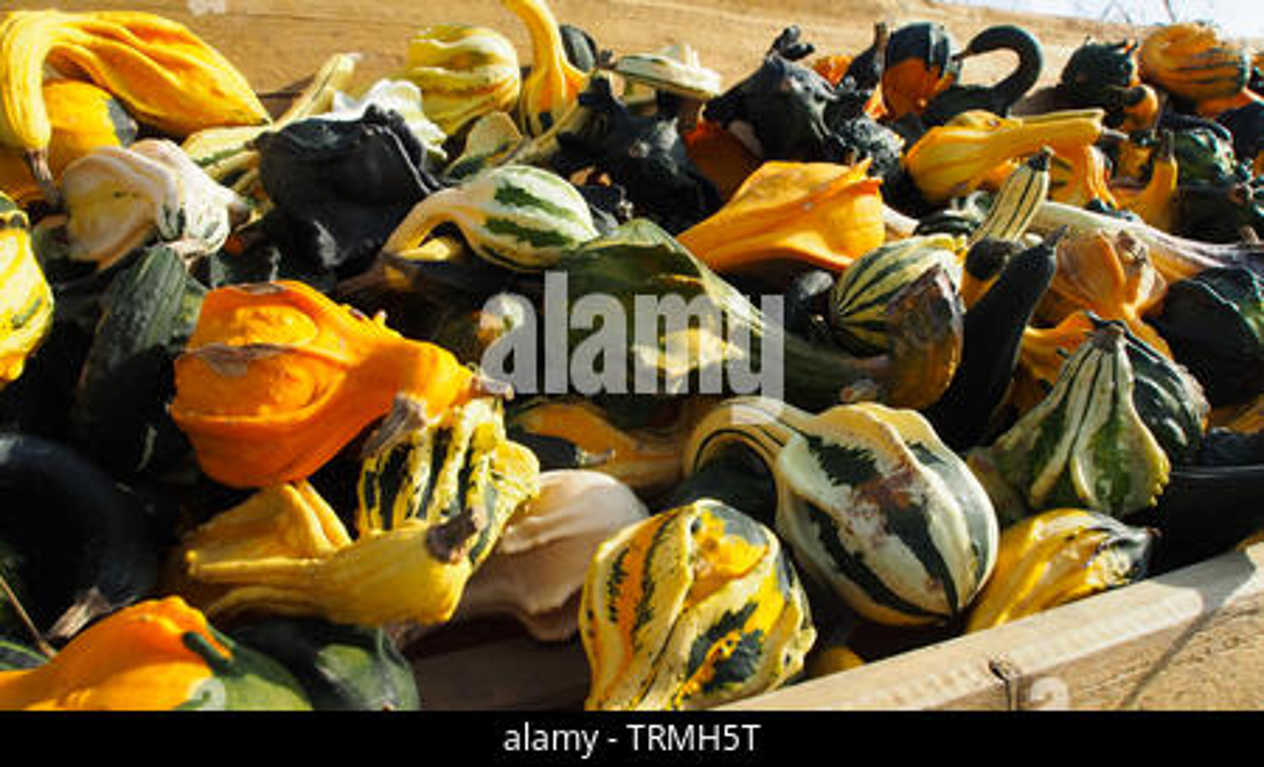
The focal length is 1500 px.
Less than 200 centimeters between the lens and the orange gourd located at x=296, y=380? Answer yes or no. Yes.
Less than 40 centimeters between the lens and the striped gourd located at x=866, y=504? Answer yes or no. No.
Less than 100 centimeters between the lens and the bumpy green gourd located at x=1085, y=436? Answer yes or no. Yes.
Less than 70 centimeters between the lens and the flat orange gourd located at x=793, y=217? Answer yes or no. No.
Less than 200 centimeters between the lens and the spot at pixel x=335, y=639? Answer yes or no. Yes.
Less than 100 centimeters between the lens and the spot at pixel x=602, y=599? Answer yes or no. Yes.
